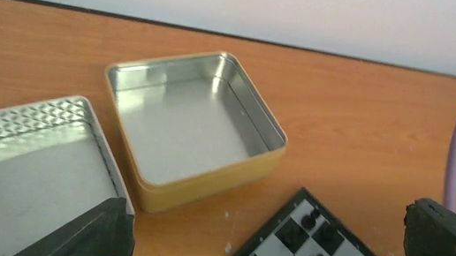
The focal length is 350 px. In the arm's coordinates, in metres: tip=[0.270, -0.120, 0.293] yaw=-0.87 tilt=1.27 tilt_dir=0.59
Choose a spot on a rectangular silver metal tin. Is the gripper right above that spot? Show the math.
Rectangular silver metal tin: pixel (50, 165)
Going straight down, the gripper lands: below the image
Error right in the image ~ -0.159 m
Error up in the image ~ 0.173 m
Image right, in the arm's axes = (cos(yaw), sin(yaw)) = (cos(-0.87), sin(-0.87)) = (0.645, -0.764)
Image up, in the arm's axes = (-sin(yaw), cos(yaw)) = (0.764, 0.645)
Move = error right * image right + error up * image up = -0.159 * (0.645, -0.764) + 0.173 * (0.764, 0.645) = (0.030, 0.233) m
Target = tip + move = (0.270, -0.120) + (0.030, 0.233) = (0.300, 0.113) m
Distance to move = sqrt(0.030**2 + 0.233**2) = 0.235 m
Lined up (within 0.02 m)? 0.235 >= 0.02, so no
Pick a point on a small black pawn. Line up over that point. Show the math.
Small black pawn: pixel (309, 220)
Going straight down, the gripper lands: below the image
Error right in the image ~ 0.135 m
Error up in the image ~ 0.148 m
Image right, in the arm's axes = (cos(yaw), sin(yaw)) = (cos(-0.87), sin(-0.87)) = (0.645, -0.764)
Image up, in the arm's axes = (-sin(yaw), cos(yaw)) = (0.764, 0.645)
Move = error right * image right + error up * image up = 0.135 * (0.645, -0.764) + 0.148 * (0.764, 0.645) = (0.200, -0.008) m
Target = tip + move = (0.270, -0.120) + (0.200, -0.008) = (0.470, -0.128) m
Distance to move = sqrt(0.200**2 + (-0.008)**2) = 0.200 m
Lined up to begin with (within 0.02 m)? 0.200 >= 0.02, so no
